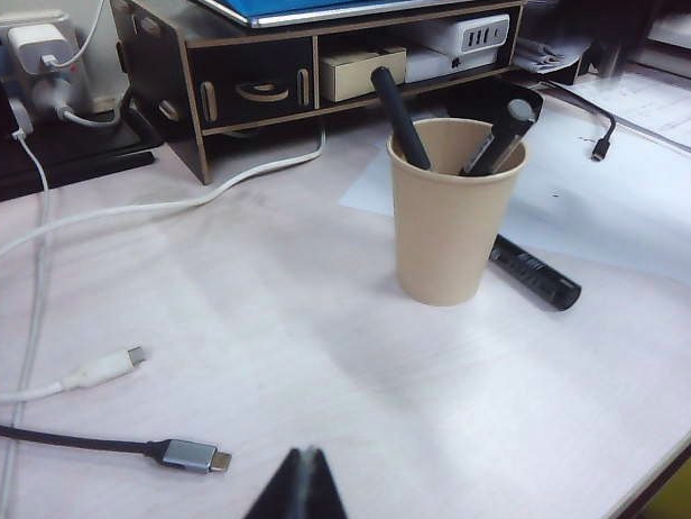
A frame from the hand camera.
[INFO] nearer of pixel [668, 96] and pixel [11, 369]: Pixel [11, 369].
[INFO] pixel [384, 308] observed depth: 30.5 centimetres.
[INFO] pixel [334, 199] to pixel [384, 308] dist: 13.1 centimetres.
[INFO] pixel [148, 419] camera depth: 24.3 centimetres.
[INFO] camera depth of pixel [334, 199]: 40.6 centimetres.
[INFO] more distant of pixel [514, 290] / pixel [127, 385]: Pixel [514, 290].
